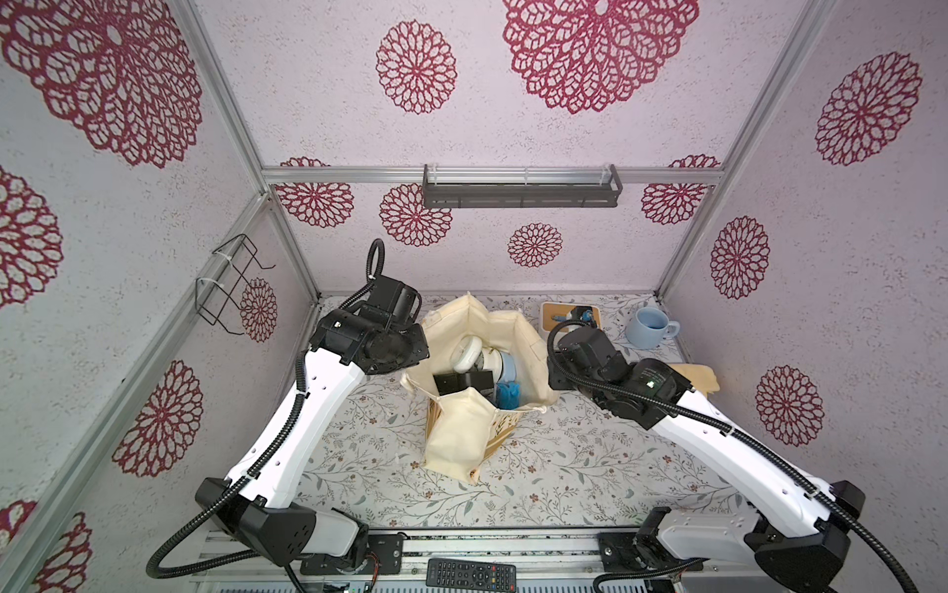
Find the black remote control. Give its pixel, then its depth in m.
(494, 577), 0.719 m
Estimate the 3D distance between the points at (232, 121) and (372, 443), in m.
0.81
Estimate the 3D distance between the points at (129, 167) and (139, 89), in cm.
14.0
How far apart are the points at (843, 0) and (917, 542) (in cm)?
93.5
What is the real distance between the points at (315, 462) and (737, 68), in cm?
128.9
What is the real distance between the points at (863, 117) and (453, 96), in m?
0.76
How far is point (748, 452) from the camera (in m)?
0.42
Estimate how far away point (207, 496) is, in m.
0.39
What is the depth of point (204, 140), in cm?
76.1
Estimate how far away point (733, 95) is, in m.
0.82
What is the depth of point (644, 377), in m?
0.48
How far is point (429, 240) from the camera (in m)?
1.12
